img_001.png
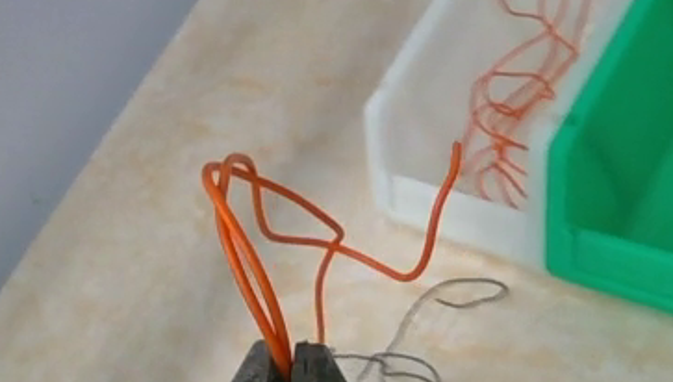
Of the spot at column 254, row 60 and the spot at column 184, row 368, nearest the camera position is the spot at column 184, row 368.
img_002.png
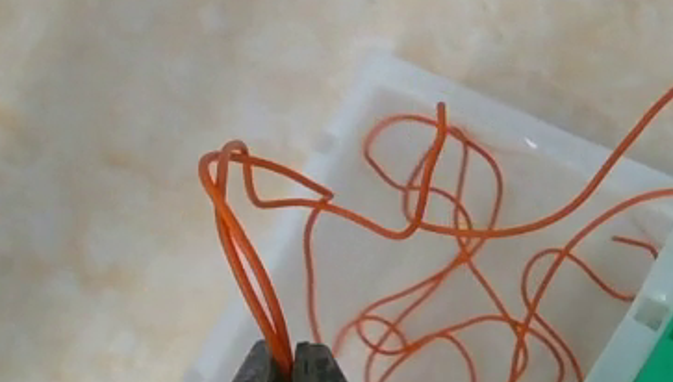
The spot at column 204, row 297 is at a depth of 36.0 centimeters.
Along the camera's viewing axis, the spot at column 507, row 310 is 29.9 centimeters out.
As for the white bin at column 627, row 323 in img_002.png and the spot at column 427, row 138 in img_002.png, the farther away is the spot at column 427, row 138 in img_002.png.
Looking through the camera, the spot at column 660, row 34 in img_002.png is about 30.6 centimeters away.
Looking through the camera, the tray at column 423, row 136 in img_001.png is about 47.5 centimeters away.
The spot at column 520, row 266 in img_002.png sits 30.1 centimeters from the camera.
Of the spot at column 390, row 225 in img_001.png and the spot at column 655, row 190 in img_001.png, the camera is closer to the spot at column 655, row 190 in img_001.png.
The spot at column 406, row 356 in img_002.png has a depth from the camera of 30.9 centimeters.
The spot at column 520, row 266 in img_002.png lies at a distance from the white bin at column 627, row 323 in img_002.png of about 9.0 centimeters.
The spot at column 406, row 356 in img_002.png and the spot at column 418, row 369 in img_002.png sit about 0.7 centimeters from each other.
